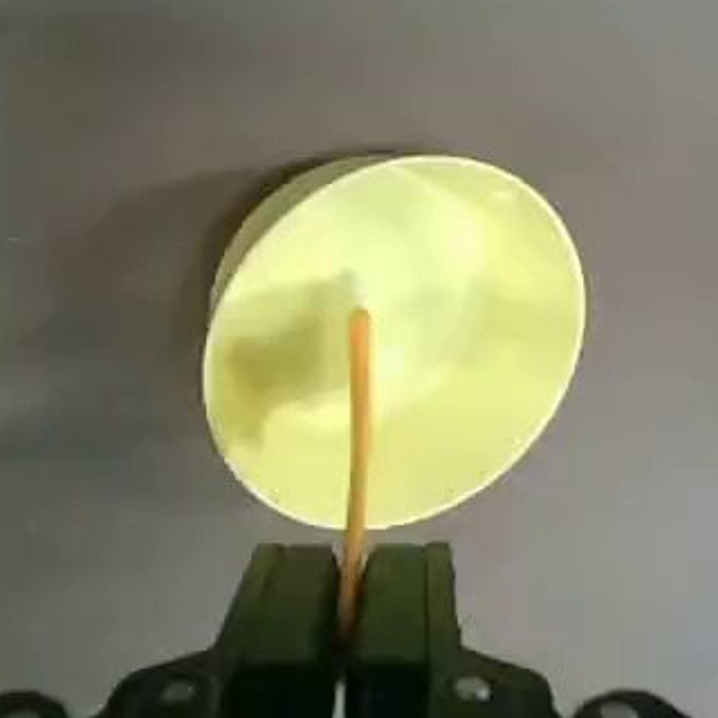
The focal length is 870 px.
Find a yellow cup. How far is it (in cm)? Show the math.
Position in the image: (461, 263)
Endpoints: (207, 342), (580, 342)
Size in the image = 580 - 207 = 373 px
Physical size: about 11.4 cm
Depth = focal length * physical size / size in the image = 870 * 11.4 / 373 = 26.6 cm
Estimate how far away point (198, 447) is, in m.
0.286
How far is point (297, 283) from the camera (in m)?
0.271
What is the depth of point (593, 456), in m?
0.365
